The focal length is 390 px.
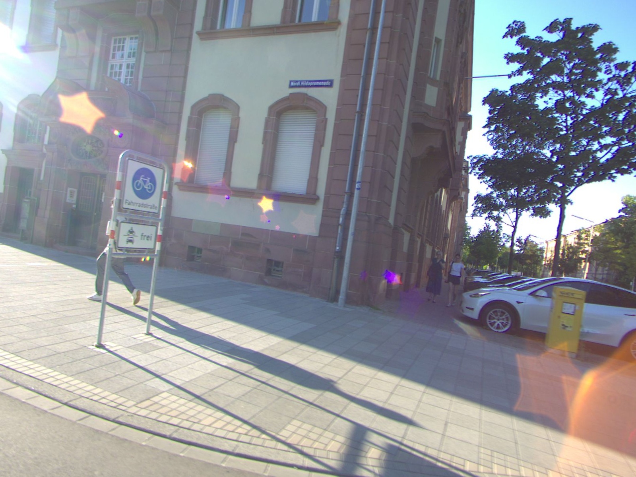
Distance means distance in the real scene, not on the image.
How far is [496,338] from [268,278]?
5566 millimetres

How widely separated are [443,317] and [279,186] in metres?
5.44

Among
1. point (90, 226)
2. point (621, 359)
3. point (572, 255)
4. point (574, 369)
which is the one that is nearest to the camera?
point (574, 369)

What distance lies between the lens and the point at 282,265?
34.8 ft

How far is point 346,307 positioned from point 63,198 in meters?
9.83

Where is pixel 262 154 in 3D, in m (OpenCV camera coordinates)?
(-1.52, -2.19, 10.65)

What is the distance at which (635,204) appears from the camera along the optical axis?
5576 centimetres

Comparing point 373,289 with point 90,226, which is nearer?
point 373,289

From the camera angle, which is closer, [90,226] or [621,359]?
[621,359]

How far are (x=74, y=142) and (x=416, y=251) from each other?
1258cm

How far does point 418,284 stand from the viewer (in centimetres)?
1899

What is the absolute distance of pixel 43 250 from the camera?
459 inches

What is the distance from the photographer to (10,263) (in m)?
8.77

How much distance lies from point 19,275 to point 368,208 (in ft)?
24.6

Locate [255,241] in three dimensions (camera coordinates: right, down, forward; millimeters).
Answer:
(-1670, 80, 10525)

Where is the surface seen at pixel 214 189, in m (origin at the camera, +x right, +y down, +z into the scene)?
(-2.89, -1.32, 11.01)

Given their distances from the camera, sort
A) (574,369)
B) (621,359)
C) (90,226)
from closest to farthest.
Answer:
(574,369)
(621,359)
(90,226)

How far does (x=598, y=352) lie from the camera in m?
9.35

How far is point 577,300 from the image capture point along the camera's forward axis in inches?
309

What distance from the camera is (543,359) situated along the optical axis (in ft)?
23.2

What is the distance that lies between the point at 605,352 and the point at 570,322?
110 inches

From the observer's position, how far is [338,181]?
968 centimetres
